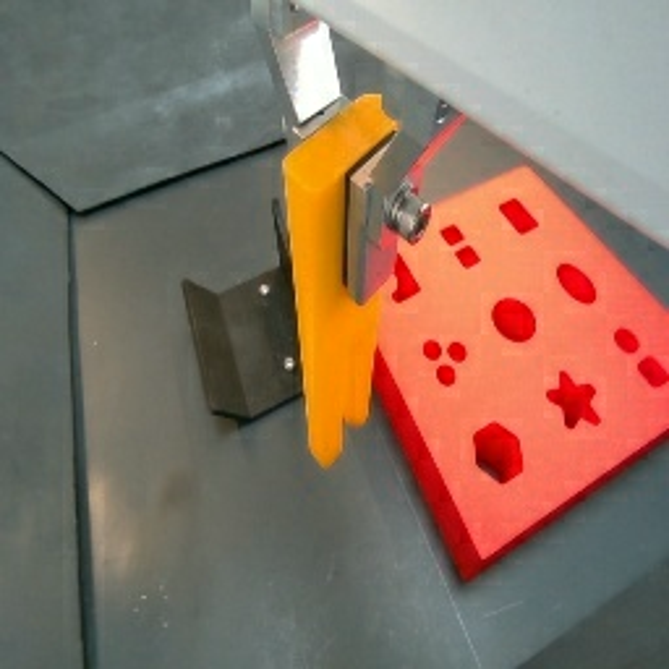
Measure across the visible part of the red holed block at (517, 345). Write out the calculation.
Actual span ≈ 23.2 cm
Edges: (397, 433), (623, 268)
Apparent span = √((623 - 397)² + (433 - 268)²) = 280 px
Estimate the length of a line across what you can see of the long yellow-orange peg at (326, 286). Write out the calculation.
Actual span ≈ 14.6 cm
Edges: (311, 452), (342, 111)
Apparent span = √((342 - 311)² + (452 - 111)²) = 342 px
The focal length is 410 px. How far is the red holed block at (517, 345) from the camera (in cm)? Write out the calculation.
Depth = focal length × actual span / apparent span = 410 × 23.2 / 280 = 34.0 cm
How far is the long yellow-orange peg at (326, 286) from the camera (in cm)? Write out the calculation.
Depth = focal length × actual span / apparent span = 410 × 14.6 / 342 = 17.5 cm
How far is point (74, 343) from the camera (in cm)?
41.3
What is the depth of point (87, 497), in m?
0.338
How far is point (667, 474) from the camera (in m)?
0.325
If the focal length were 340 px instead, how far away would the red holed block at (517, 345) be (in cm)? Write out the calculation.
Depth = focal length × actual span / apparent span = 340 × 23.2 / 280 = 28.2 cm
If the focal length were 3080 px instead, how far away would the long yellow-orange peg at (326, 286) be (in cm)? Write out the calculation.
Depth = focal length × actual span / apparent span = 3080 × 14.6 / 342 = 131.5 cm
